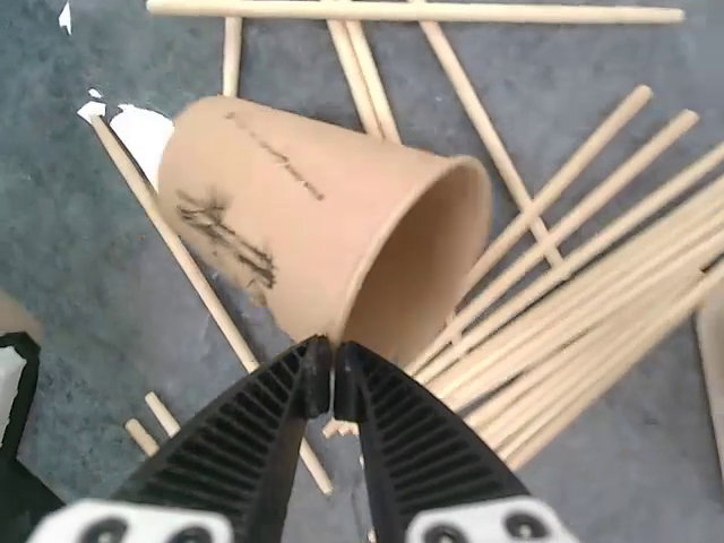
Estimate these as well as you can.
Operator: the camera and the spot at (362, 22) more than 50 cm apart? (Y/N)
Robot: N
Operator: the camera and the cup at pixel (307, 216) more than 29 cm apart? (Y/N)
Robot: N
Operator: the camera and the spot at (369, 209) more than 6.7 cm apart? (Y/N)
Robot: Y
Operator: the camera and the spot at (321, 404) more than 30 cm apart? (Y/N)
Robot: N
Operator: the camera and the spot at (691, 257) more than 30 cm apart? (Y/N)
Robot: N
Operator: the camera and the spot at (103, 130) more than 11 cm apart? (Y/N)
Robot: Y
